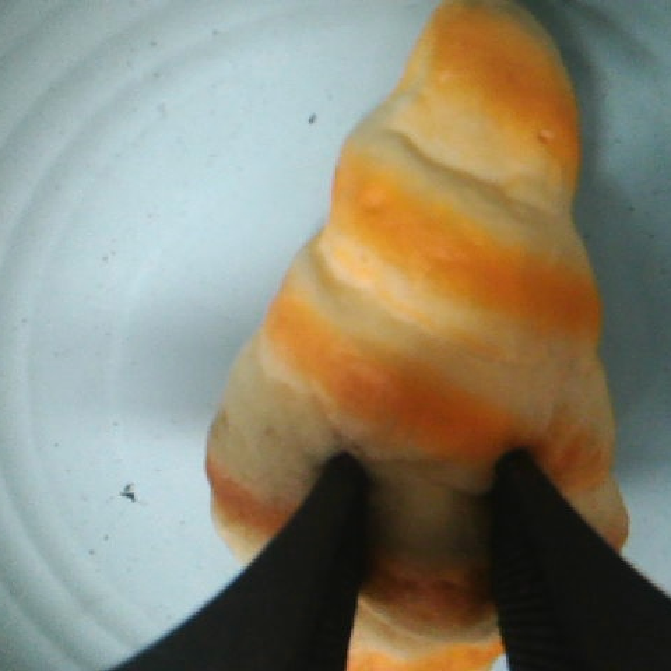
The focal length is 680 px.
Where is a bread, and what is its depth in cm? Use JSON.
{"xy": [425, 343], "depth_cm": 10.3}
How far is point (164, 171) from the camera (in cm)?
12.8
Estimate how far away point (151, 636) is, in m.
0.149
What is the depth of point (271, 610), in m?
0.072
